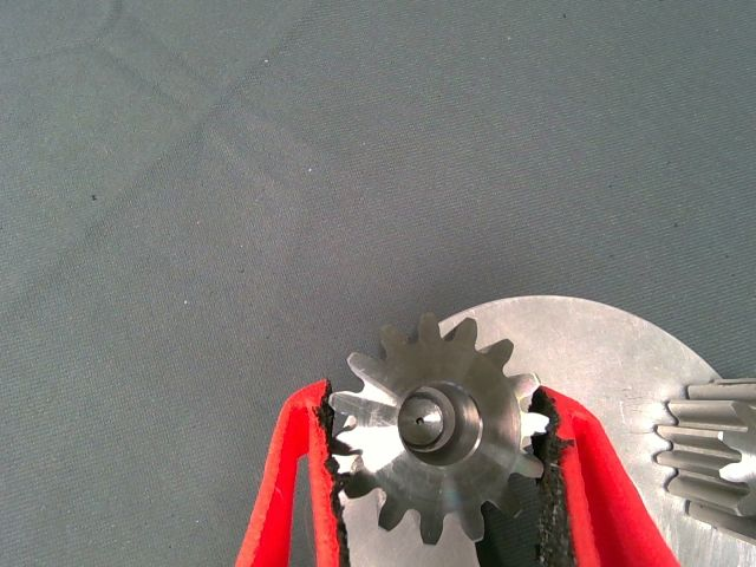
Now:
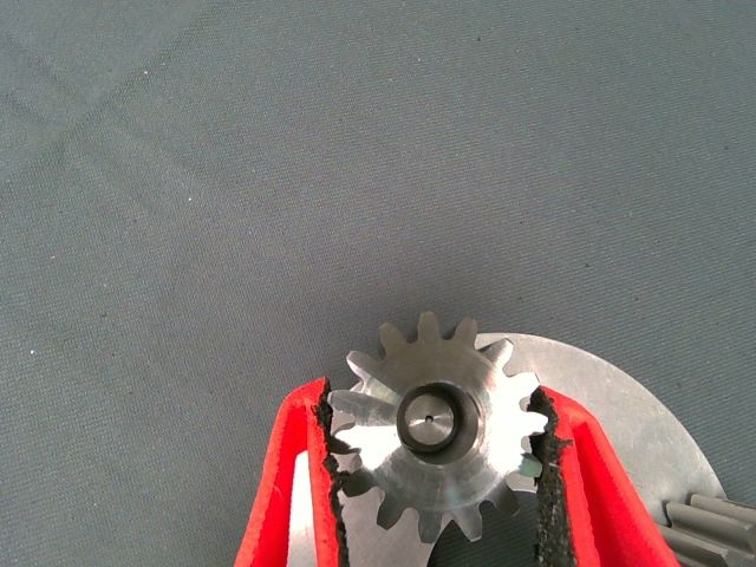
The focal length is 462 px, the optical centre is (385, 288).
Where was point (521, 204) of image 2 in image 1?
[608, 169]
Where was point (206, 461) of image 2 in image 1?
hidden
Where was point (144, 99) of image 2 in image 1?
[266, 84]
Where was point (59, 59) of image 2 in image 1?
[194, 53]
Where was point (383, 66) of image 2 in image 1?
[474, 46]
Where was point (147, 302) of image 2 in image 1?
[277, 260]
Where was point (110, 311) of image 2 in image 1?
[247, 268]
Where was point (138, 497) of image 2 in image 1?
hidden
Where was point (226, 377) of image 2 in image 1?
[348, 325]
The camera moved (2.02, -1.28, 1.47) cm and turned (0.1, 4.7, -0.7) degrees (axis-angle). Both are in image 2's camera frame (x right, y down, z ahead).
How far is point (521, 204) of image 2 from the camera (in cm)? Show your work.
Match in image 1: (608, 169)
Lens distortion: small
With the camera's turn undone = (608, 169) rotated by (-0.1, -4.7, 0.7) degrees = (564, 176)
Shift in x = 564 - 521 = 43 px
Pixels from centre = 564 - 385 = 179 px
Depth = (focal length · move right - pixels from centre · move ahead) / shift = (462 · 2.02 - 179 · 1.47) / 43 = (933.24 - 263.13) / 43 = 670.11 / 43 = 15.6 cm
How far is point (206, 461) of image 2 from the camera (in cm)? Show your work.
Match in image 1: hidden, so can't triangulate
Depth ≈ 11.9 cm
